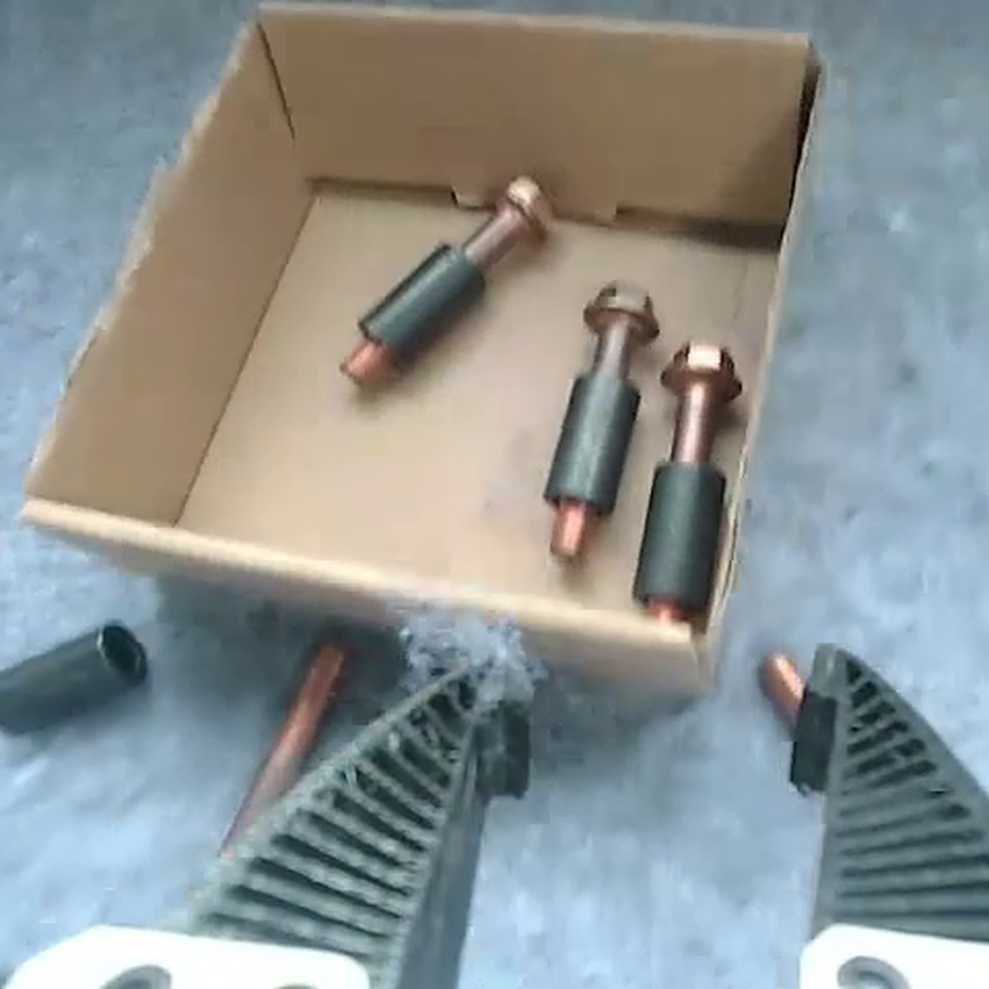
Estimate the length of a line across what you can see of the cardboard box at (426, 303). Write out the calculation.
Physical size ≈ 16.1 cm
Endpoints: (130, 248), (763, 367)
Size in the image = sqrt((763 - 130)^2 + (367 - 248)^2) = 644 px
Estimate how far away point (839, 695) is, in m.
0.113
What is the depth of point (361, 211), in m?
0.283
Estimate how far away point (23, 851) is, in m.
0.229
